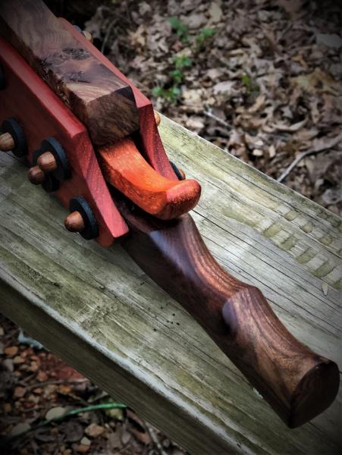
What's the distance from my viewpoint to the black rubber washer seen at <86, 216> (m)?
0.519 m

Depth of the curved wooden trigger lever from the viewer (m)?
0.494 m

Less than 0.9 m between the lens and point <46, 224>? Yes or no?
yes

